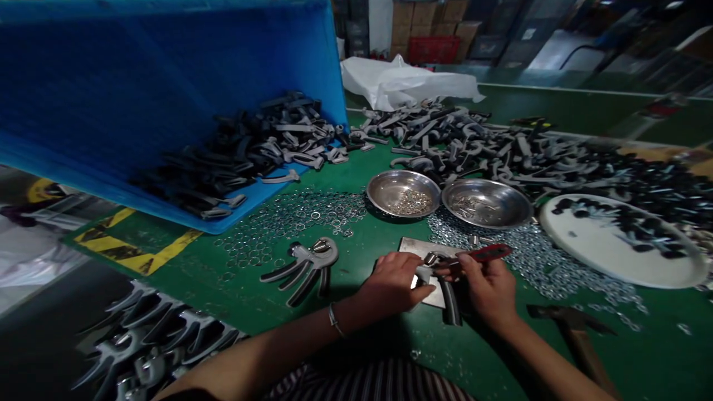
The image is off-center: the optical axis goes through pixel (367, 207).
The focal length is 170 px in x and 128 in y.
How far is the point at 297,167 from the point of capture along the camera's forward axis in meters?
0.57

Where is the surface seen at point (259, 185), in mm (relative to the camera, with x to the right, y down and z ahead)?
(-313, -84, 505)

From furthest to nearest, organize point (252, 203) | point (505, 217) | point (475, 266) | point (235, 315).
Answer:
point (252, 203), point (505, 217), point (235, 315), point (475, 266)

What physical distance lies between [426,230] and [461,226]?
86 millimetres

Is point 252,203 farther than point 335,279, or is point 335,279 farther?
point 252,203

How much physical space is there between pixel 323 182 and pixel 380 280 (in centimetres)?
39.2

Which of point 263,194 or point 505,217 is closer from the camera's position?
point 505,217

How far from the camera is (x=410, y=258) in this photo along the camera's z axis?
30.9 centimetres

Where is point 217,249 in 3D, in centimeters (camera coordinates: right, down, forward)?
(-34.3, 12.9, 39.6)

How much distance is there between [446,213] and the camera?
0.44 metres

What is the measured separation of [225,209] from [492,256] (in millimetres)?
573

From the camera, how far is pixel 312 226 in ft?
1.41

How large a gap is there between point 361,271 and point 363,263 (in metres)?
0.02

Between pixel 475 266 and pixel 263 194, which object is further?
pixel 263 194

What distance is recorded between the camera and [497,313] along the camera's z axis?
0.784 ft

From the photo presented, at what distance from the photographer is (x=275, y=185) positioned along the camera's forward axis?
513mm

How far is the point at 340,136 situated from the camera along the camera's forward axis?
63.5 centimetres

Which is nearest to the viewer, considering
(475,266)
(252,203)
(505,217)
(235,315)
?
(475,266)

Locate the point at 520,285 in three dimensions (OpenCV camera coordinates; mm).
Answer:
(298, 203, 337)

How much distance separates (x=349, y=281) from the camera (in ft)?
1.15

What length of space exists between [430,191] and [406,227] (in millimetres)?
146

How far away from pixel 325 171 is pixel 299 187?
0.12m

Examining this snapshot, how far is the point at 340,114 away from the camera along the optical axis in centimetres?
57.7
